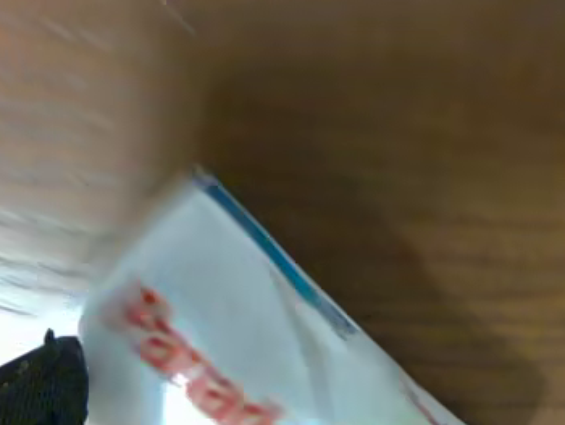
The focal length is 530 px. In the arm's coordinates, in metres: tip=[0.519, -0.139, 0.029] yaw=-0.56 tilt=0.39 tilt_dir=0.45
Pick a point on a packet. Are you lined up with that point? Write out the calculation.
Packet: at (247, 391)
Going straight down, the gripper lands at: (309, 313)
Error right in the image ≈ -0.016 m
Error up in the image ≈ -0.005 m
Image right, in the arm's axes = (cos(yaw), sin(yaw)) = (cos(-0.56), sin(-0.56)) = (0.847, -0.531)
Image up, in the arm's axes = (-sin(yaw), cos(yaw)) = (0.531, 0.847)
Move = error right · image right + error up · image up = -0.016 · (0.847, -0.531) + (-0.005) · (0.531, 0.847) = (-0.016, 0.004) m
Target = tip + move = (0.519, -0.139) + (-0.016, 0.004) = (0.503, -0.135) m
Distance to move = √((-0.016)² + 0.004²) = 0.016 m
Lined up (within 0.02 m)? 0.016 < 0.02, so yes
